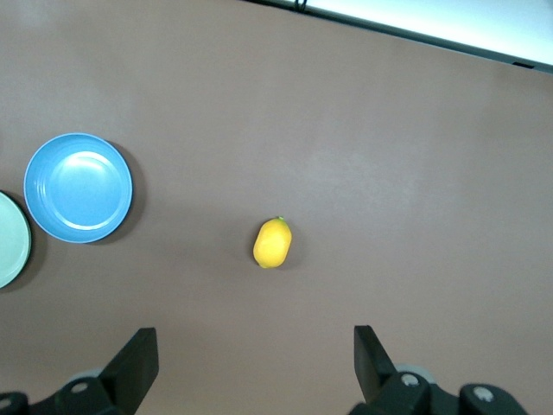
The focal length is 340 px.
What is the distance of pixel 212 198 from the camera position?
614 mm

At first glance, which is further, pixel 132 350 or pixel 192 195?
pixel 192 195

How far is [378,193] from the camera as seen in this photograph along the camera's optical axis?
603 mm

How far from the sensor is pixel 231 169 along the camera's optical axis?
2.004 ft

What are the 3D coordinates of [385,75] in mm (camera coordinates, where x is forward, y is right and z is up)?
(593, 191, 238)

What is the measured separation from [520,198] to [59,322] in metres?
0.888

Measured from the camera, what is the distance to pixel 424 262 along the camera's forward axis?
0.605m

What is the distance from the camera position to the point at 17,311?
63.7 cm

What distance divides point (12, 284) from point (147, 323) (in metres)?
0.272

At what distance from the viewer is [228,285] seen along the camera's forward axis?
620mm

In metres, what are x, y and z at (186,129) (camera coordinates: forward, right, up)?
(0.611, -0.169, 0.146)

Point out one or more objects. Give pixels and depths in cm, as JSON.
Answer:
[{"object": "blue plate", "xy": [78, 187], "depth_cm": 61.6}]

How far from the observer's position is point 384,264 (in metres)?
0.608

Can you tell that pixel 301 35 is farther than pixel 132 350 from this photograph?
Yes

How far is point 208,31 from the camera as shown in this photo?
23.68 inches

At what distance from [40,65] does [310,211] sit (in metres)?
0.570

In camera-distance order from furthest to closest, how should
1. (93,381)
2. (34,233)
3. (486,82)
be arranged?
1. (34,233)
2. (486,82)
3. (93,381)

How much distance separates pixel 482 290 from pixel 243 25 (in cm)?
64.6
